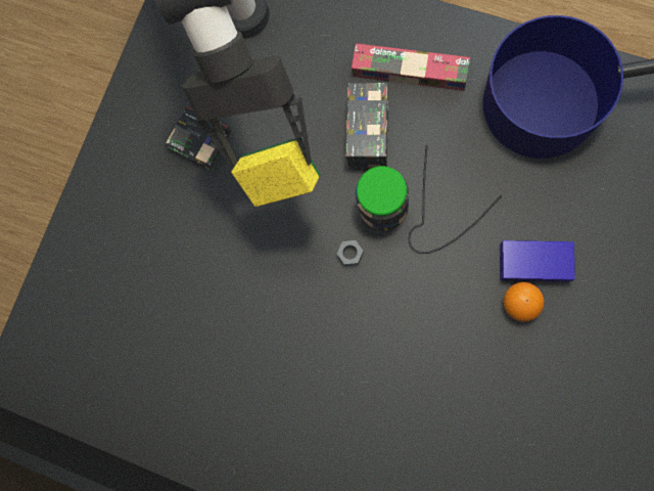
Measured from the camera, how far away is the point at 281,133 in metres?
1.13

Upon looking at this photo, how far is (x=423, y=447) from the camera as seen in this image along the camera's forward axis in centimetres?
101.7

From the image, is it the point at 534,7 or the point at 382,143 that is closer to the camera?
the point at 382,143

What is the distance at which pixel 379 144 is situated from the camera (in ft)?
3.39

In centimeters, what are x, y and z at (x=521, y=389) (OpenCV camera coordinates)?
(31.2, 23.0, 101.4)

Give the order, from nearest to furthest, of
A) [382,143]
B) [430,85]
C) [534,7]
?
[382,143] < [430,85] < [534,7]

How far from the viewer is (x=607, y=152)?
105.8 centimetres

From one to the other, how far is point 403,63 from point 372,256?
1.093ft

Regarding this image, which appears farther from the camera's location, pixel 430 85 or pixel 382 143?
pixel 430 85

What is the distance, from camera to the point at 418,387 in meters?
1.03

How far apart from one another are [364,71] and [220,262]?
1.359 ft

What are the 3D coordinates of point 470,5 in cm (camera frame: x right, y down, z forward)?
(41.5, -69.3, 183.2)

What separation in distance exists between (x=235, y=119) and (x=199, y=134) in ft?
0.23

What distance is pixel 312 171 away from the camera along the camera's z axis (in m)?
0.86

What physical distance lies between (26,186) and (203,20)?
1.41 metres

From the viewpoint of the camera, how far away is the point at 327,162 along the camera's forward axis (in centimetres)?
111.4

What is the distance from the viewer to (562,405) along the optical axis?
39.46 inches

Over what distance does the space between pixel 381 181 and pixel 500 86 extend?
0.30 meters

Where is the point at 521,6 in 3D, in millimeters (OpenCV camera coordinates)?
(558, -684, 1814)

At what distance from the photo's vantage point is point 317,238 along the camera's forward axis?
3.588ft

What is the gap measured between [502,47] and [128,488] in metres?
0.89

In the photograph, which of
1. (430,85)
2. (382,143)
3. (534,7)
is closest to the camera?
(382,143)
